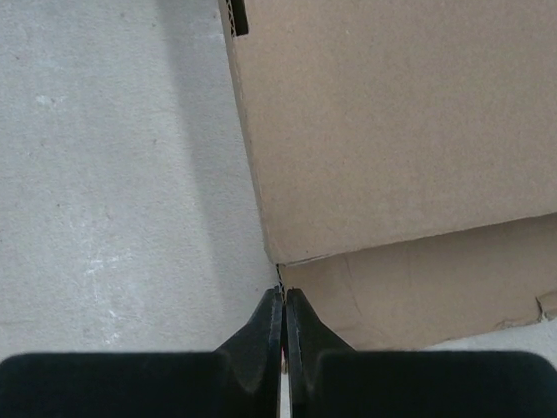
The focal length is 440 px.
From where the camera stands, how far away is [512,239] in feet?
0.606

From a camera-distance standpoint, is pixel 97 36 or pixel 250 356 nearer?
pixel 250 356

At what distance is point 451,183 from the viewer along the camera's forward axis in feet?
0.479

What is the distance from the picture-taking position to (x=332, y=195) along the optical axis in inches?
5.54

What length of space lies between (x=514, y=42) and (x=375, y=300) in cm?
11.0

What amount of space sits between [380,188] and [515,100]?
0.187ft

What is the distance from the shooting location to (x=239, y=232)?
178 millimetres

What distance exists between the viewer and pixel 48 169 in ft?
0.560

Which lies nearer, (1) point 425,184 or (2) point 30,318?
(1) point 425,184

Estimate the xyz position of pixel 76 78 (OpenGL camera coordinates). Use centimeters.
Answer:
(-7.7, 5.0, -16.8)

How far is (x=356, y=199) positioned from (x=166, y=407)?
0.382ft

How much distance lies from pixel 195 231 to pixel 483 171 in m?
0.110

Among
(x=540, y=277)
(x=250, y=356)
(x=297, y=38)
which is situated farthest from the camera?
(x=540, y=277)

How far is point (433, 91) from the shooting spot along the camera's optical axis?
143 mm

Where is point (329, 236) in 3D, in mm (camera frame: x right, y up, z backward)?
(17, -9, -141)

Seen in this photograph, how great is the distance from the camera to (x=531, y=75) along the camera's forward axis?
0.480ft

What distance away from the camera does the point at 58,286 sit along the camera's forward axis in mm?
176

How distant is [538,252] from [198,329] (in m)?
0.151

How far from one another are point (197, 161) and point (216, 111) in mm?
21

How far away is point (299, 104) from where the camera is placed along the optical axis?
0.138m

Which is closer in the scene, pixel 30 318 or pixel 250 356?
pixel 250 356

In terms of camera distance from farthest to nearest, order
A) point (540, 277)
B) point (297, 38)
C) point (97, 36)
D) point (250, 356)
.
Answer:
point (540, 277), point (97, 36), point (297, 38), point (250, 356)

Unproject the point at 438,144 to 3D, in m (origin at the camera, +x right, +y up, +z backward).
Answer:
(0.054, 0.022, -0.145)
